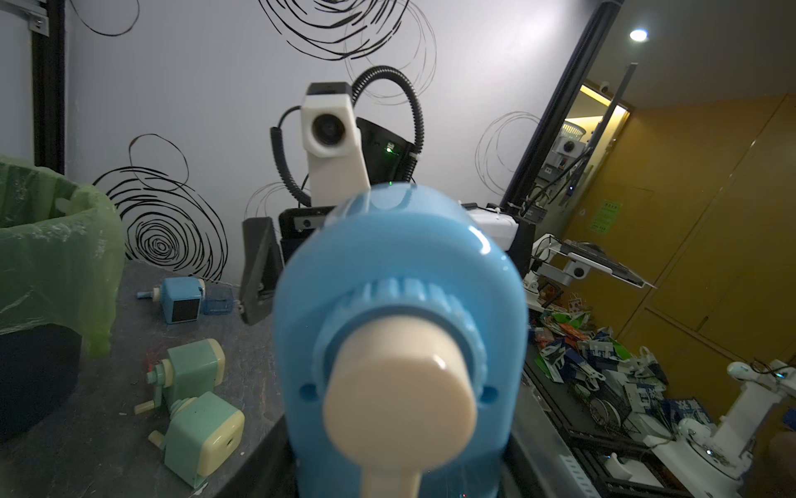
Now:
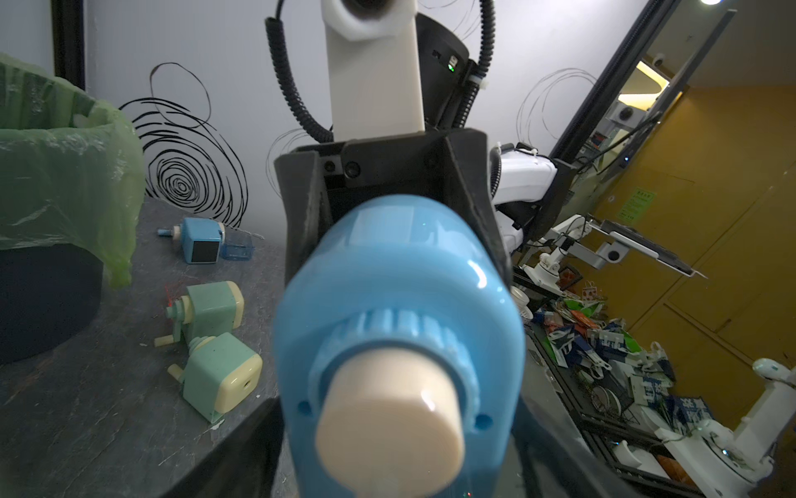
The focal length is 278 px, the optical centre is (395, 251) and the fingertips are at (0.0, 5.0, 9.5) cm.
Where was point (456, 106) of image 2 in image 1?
[401, 173]
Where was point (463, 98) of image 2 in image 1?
[405, 167]
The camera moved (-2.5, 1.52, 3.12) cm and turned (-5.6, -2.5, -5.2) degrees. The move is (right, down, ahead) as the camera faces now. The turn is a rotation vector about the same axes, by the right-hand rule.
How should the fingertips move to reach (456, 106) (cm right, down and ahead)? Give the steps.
In image 1: (401, 173)
Lens distortion: small
Without the rotation = (401, 173) rotated by (5.6, 2.5, 5.2) degrees = (422, 144)
Shift in y = 144 − 106 = 38 px
Pixels from centre = 144 − 251 = -107 px
Depth = (focal length × move down − pixels from centre × move ahead) ÷ shift = (278 × 1.52 − (-107) × 3.12) ÷ 38 = (422.56 − (-333.84)) ÷ 38 = 756.4 ÷ 38 = 19.9 cm
Right of the camera ≈ 4.3 cm
Down from the camera ≈ -9.8 cm
Offset = (right, down, depth) − fingertips = (4.3, -9.8, 19.9) − (0.0, 5.0, 9.5) = (4.3, -14.8, 10.4) cm
Between the fingers? no
